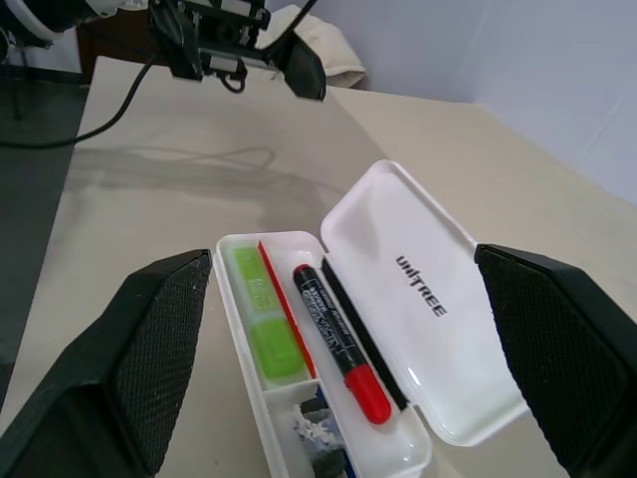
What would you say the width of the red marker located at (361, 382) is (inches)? 0.6
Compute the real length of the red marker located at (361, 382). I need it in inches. 4.9
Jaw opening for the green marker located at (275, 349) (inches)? 1.0
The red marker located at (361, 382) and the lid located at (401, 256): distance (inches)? 3.6
